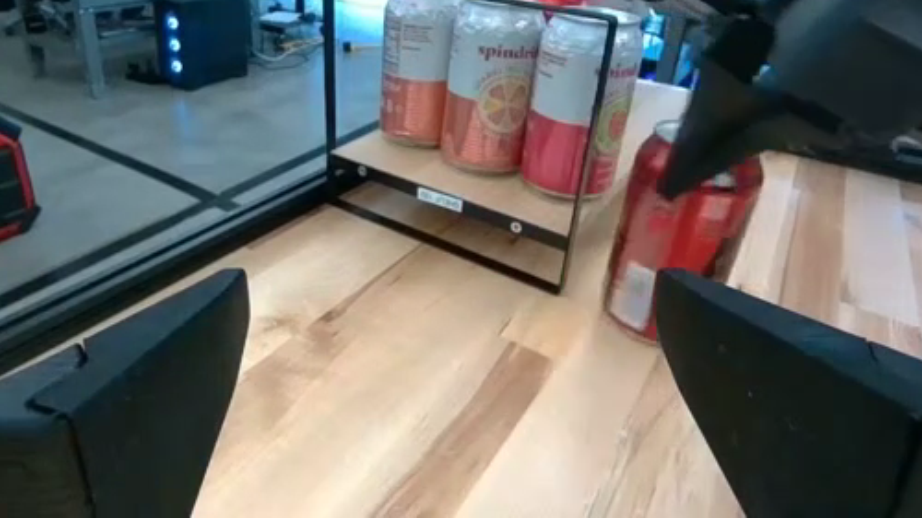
Operator: Along the direction of approach, how far does the red can seen at 686,233 lie ahead of the tips in m?
Robot: 0.189 m or so.
Operator: How far is the red can seen at 686,233 displaced sideways from the gripper fingers in m?
Robot: It comes to 0.141 m to the right.
